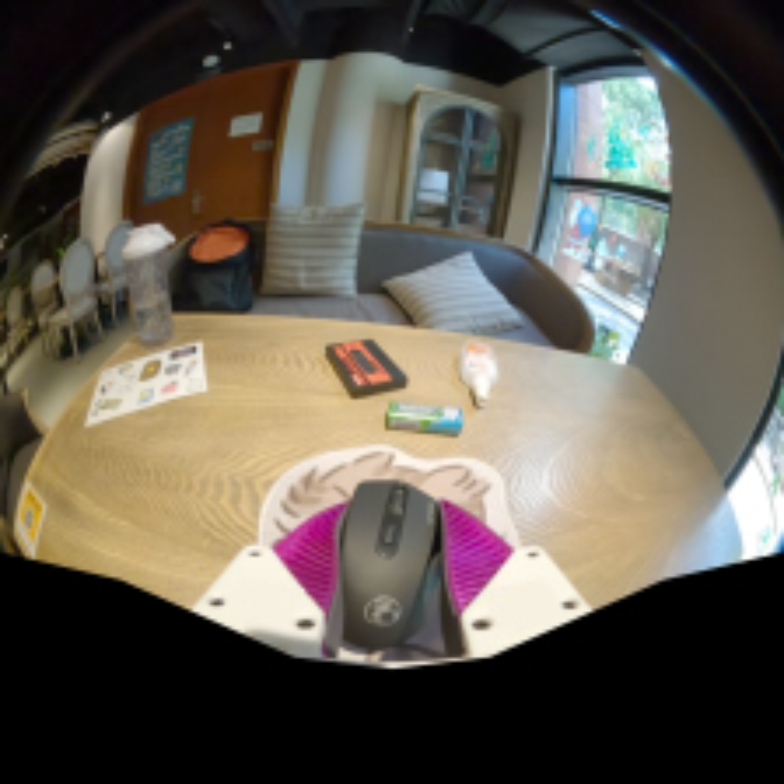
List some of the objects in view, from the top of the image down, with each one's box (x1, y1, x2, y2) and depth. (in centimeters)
1. glass door cabinet: [399, 91, 514, 234], 163.5 cm
2. striped pillow: [259, 203, 364, 298], 116.1 cm
3. gray sofa: [172, 220, 595, 354], 116.2 cm
4. black backpack: [172, 220, 256, 312], 98.9 cm
5. striped pillow: [385, 252, 525, 332], 116.6 cm
6. black red cassette tape: [326, 340, 406, 399], 41.7 cm
7. green battery pack: [385, 402, 462, 434], 34.1 cm

